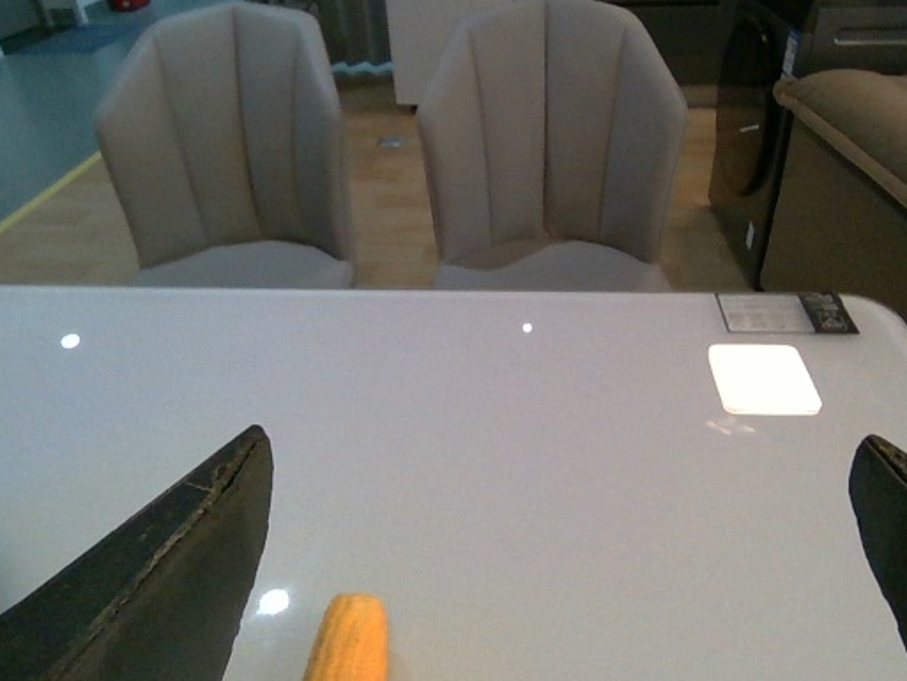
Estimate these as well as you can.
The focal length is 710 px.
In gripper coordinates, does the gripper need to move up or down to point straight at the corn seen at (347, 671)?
The gripper should go down.
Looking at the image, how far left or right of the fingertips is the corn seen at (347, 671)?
89 mm to the left, roughly.
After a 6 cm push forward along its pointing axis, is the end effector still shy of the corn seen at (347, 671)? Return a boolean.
true
